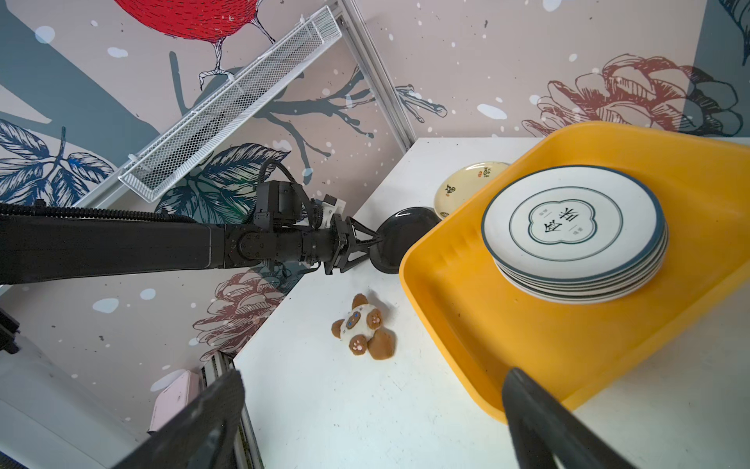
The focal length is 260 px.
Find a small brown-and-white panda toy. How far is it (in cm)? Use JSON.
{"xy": [358, 329], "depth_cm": 40.9}
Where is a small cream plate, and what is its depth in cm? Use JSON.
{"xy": [465, 183], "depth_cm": 53.2}
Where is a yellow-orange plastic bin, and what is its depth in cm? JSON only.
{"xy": [576, 346], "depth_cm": 28.4}
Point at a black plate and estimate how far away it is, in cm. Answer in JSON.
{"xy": [410, 223], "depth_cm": 54.1}
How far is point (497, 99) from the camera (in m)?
0.535
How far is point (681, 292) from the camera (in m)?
0.267
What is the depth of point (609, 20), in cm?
35.2
